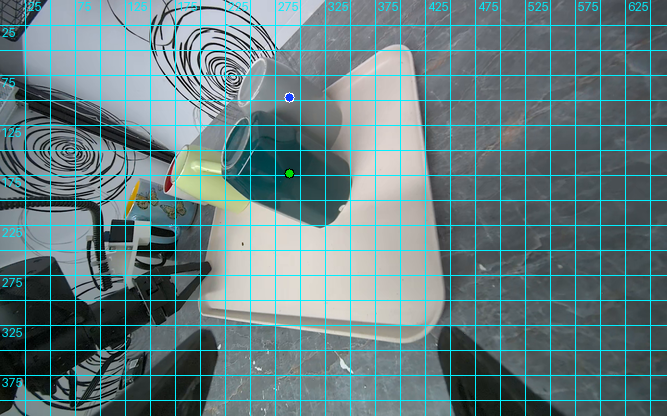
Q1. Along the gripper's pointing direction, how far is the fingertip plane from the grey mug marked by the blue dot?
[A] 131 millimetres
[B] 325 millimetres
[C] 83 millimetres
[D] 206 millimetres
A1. [D] 206 millimetres

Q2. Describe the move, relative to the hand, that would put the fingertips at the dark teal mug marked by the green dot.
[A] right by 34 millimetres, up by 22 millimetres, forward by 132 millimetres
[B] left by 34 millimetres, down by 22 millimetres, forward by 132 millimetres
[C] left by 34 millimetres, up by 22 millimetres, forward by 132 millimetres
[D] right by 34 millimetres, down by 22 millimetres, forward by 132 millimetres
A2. [C] left by 34 millimetres, up by 22 millimetres, forward by 132 millimetres

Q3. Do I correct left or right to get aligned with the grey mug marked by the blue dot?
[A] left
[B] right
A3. [A] left

